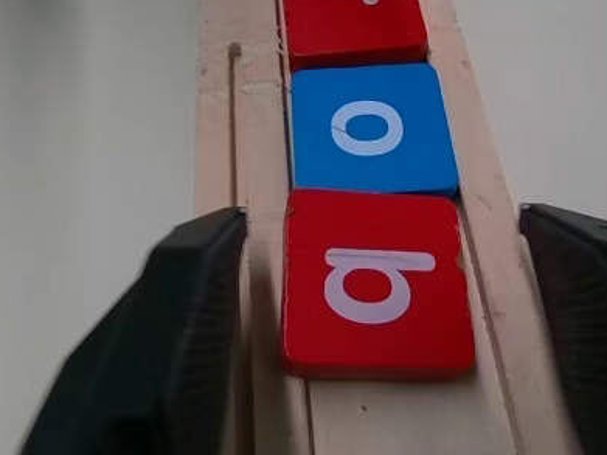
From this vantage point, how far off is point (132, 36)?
143 mm
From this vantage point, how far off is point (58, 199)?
124 mm
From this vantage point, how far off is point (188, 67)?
138 mm
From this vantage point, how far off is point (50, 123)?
134 mm
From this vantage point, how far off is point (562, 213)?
100 mm
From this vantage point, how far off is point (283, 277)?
105 mm
